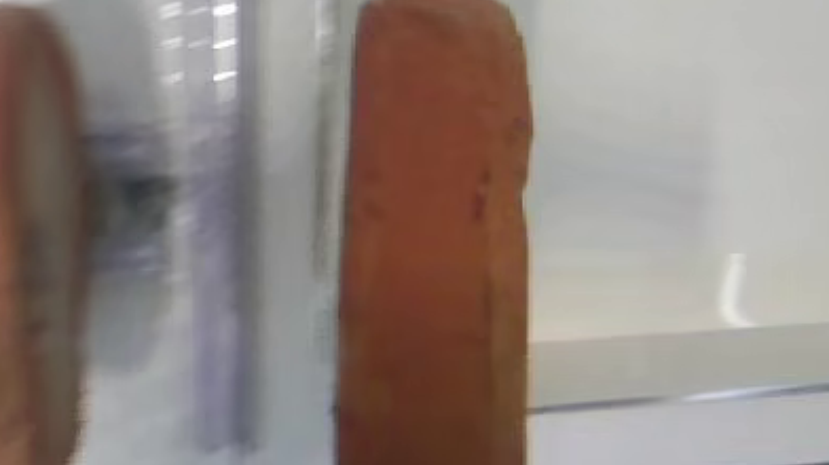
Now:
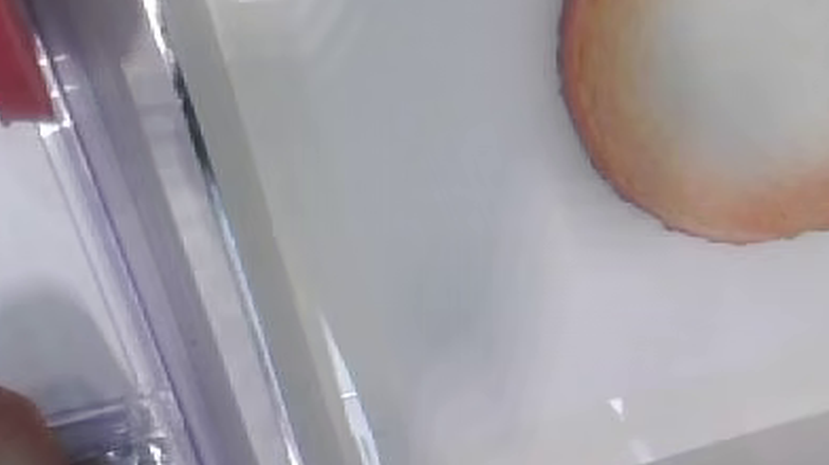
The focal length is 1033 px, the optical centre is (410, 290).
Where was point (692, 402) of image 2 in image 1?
[682, 281]
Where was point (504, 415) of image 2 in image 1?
hidden
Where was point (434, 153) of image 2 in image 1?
out of view
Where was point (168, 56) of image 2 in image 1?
out of view
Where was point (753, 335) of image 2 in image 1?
[752, 225]
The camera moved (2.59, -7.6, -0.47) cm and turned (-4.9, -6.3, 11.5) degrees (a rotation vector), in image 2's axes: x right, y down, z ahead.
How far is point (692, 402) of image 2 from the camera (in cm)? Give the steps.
In image 1: (682, 281)
Lens distortion: small
Without the rotation = (682, 281) rotated by (4.9, 6.3, -11.5) degrees = (792, 123)
Shift in y = 123 - 402 = -279 px
Pixels from centre = 123 - 290 = -167 px
Depth = (focal length * move down - pixels from centre * move ahead) / shift = (1033 * (-7.6) - (-167) * (-0.47)) / (-279) = (-7850.8 - 78.49) / (-279) = -7929.29 / (-279) = 28.4 cm
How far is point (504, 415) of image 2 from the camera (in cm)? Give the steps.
In image 1: hidden, so can't triangulate
Depth: about 27.7 cm
